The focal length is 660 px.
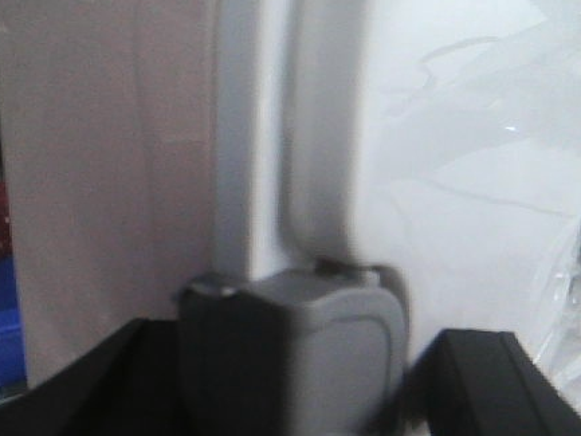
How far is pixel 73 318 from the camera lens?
134mm

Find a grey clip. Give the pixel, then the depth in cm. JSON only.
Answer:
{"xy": [301, 420], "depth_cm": 8.9}

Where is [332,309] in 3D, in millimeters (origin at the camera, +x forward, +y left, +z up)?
(88, -6, -12)

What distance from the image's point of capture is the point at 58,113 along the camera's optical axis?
119 millimetres

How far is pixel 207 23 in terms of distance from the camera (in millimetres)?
91

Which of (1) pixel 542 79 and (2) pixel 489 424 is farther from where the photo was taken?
(1) pixel 542 79

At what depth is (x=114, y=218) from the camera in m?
0.114

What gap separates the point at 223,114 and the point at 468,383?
0.051m

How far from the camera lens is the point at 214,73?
91 millimetres

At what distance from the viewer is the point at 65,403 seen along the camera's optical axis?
0.276 ft

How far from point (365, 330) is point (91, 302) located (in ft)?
0.191

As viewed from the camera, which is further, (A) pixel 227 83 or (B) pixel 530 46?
(B) pixel 530 46

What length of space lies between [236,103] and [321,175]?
15 mm

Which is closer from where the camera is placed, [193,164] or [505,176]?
[193,164]

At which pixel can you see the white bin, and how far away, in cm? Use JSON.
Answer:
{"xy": [472, 137], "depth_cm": 11.2}

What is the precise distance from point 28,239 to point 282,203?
0.067 metres

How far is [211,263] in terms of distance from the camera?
0.331 ft

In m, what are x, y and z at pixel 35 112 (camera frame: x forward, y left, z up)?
(0.125, 0.047, 0.020)

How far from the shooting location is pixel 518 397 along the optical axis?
0.296 ft
